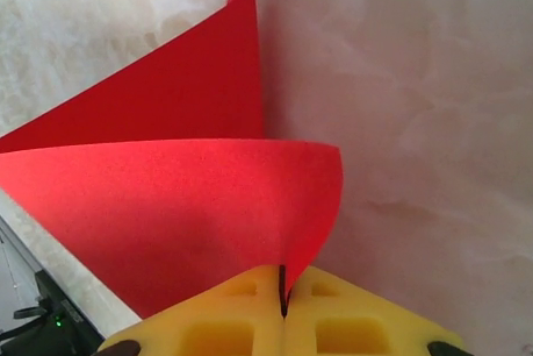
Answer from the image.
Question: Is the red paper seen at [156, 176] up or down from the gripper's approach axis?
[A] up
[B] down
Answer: A

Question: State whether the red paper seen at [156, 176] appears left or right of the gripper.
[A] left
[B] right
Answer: A

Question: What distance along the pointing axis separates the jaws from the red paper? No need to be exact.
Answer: 10 mm

